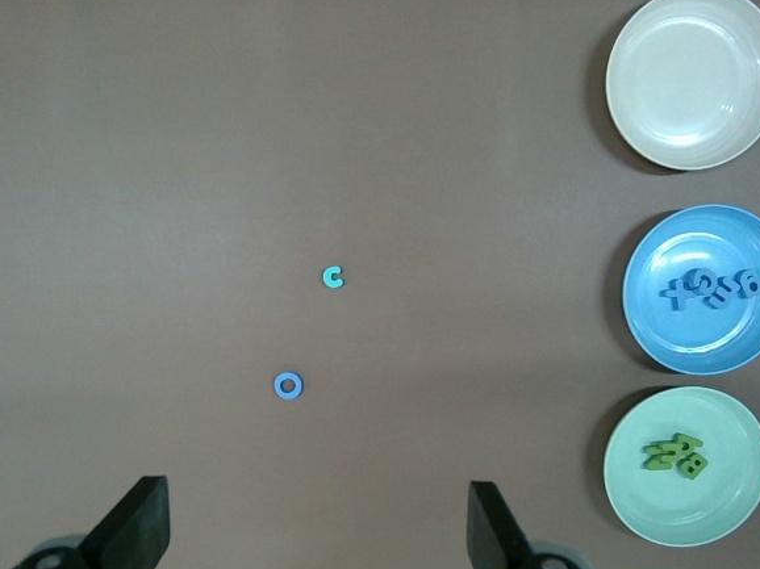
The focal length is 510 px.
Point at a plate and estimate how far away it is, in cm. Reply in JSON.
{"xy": [672, 510], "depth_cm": 62.9}
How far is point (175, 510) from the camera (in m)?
0.63
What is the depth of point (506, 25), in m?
0.58
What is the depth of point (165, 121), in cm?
58.8
